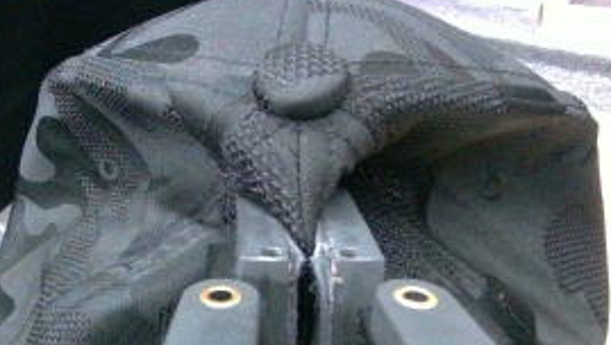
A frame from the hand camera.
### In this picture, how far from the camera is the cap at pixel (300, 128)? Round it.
about 10 centimetres

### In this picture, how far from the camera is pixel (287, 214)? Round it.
about 9 centimetres

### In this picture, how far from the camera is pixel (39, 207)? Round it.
about 15 centimetres

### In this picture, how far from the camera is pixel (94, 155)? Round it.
about 14 centimetres

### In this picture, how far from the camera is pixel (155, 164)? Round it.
about 13 centimetres

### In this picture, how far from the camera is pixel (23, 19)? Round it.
about 125 centimetres

